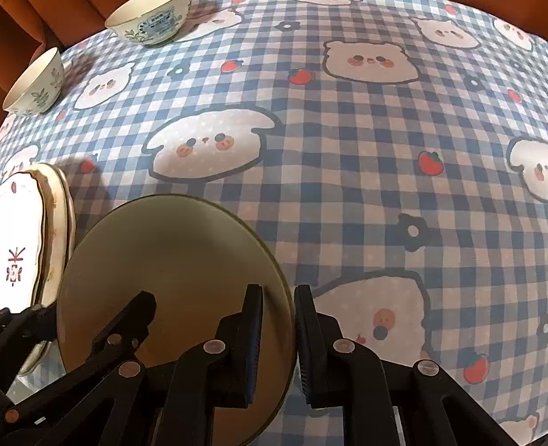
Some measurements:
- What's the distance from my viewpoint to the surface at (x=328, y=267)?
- 0.172 m.
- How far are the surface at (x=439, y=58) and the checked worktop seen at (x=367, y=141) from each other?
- 0.174 m.
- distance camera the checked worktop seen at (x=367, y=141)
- 0.201 m.
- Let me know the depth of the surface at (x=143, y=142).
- 0.230 m.
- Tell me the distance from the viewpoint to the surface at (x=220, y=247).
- 0.120 m.
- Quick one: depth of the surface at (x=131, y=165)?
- 0.223 m.
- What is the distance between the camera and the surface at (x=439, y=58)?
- 0.231 m.
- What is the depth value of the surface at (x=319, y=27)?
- 0.265 m.
